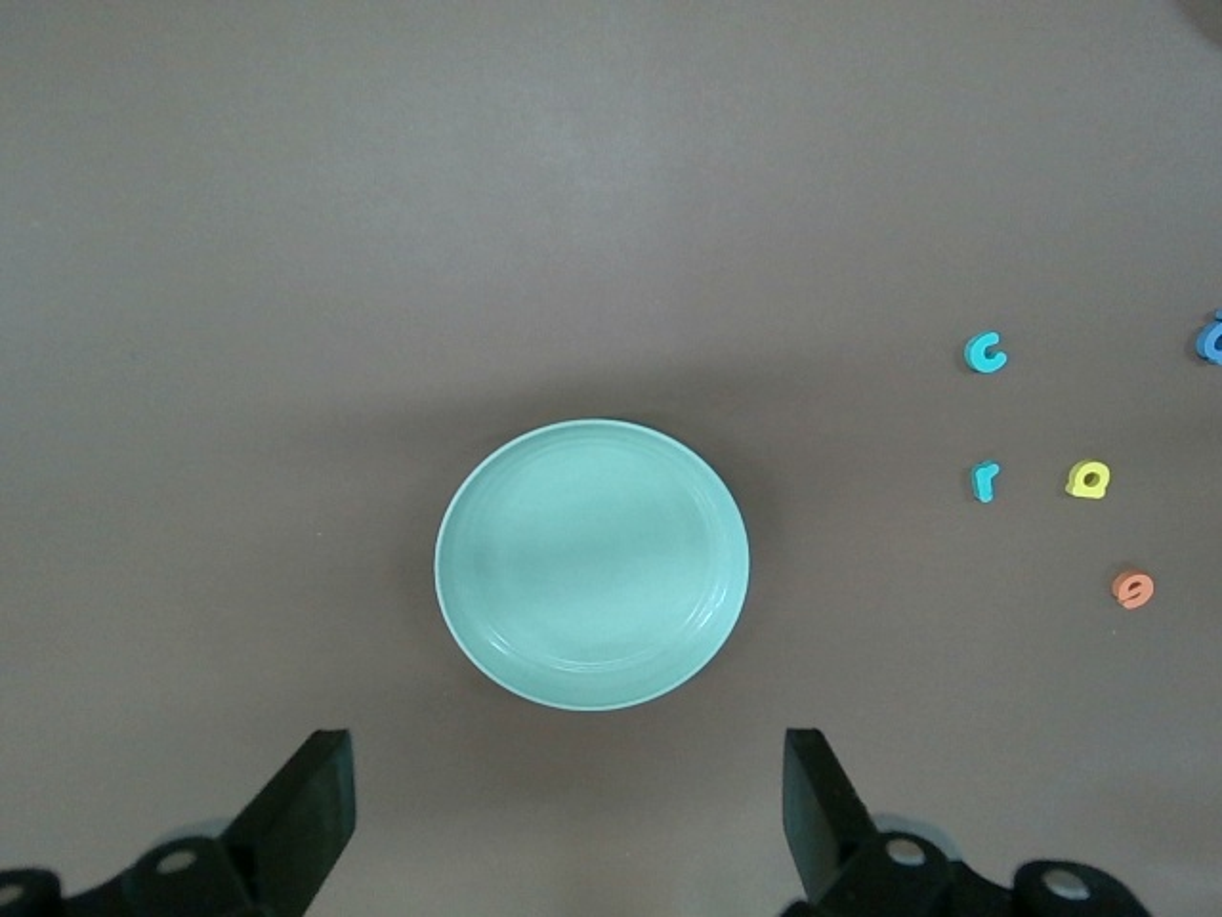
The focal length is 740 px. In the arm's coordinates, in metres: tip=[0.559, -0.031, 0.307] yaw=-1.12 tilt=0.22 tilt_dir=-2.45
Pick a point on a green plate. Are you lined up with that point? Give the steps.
Green plate: at (592, 568)
Spot straight below the gripper: (573, 428)
Error right in the picture ≈ 0.009 m
Error up in the picture ≈ -0.098 m
Picture right, in the arm's axes = (cos(yaw), sin(yaw)) = (cos(-1.12), sin(-1.12)) = (0.436, -0.900)
Picture up, in the arm's axes = (-sin(yaw), cos(yaw)) = (0.900, 0.436)
Move = error right · picture right + error up · picture up = 0.009 · (0.436, -0.900) + (-0.098) · (0.900, 0.436) = (-0.084, -0.051) m
Target = tip + move = (0.559, -0.031) + (-0.084, -0.051) = (0.475, -0.082) m
Length of the move = √((-0.084)² + (-0.051)²) = 0.098 m
Lined up (within 0.02 m)? 0.098 ≥ 0.02, so no
